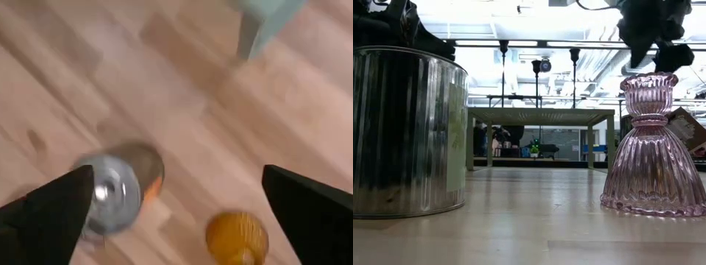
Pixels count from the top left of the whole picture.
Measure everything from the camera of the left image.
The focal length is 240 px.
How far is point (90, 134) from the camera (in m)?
0.308
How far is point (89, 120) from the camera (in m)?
0.307
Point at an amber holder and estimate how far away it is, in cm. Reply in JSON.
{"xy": [237, 237], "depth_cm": 24.9}
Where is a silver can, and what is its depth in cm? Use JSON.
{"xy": [113, 187], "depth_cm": 20.4}
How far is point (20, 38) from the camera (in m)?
0.325
